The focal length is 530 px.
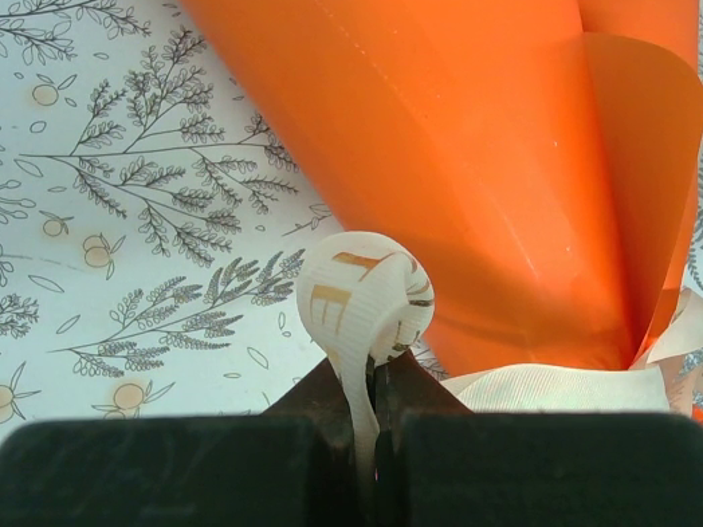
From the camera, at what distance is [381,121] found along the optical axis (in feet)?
0.577

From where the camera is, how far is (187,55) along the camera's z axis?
0.774ft

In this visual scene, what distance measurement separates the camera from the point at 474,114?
0.172 meters

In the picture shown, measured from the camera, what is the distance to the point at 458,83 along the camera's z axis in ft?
0.555

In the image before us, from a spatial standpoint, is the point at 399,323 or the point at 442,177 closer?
the point at 399,323

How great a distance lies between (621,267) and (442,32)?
0.109 m

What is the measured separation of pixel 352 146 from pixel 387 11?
4.6 centimetres

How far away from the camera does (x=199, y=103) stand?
9.32 inches

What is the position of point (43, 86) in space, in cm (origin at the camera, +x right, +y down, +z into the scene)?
(-12.7, -7.3, 21.9)

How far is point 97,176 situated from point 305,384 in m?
0.172

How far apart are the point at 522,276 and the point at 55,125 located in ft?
0.649

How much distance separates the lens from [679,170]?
0.526ft

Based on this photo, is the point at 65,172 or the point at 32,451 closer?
the point at 32,451

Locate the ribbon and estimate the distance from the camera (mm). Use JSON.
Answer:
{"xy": [362, 297], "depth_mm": 103}

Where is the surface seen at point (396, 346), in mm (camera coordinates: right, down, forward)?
(10, 17, 110)

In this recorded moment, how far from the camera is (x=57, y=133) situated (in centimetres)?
22.0

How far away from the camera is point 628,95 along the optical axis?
0.170 metres
